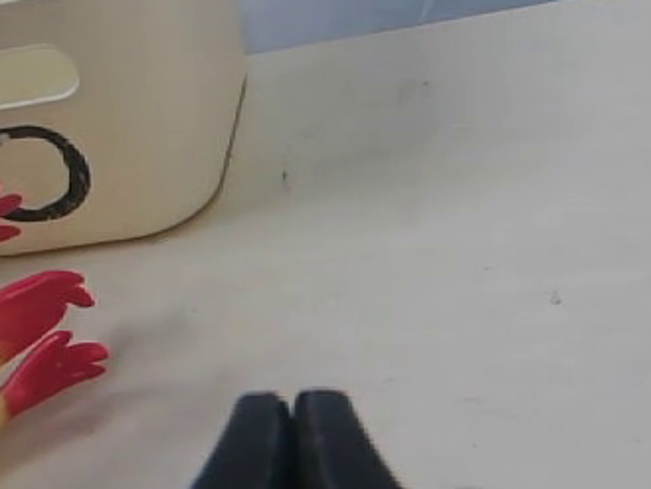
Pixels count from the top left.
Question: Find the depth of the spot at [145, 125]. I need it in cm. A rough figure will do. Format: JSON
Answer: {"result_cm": 47}

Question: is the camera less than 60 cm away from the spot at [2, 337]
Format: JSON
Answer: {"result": true}

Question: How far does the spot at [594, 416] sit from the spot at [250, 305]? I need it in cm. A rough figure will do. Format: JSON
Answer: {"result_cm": 16}

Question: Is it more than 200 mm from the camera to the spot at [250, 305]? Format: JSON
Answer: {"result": true}

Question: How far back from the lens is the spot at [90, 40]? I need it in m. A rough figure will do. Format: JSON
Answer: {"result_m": 0.44}

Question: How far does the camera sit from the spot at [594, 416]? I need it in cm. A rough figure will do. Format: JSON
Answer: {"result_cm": 35}

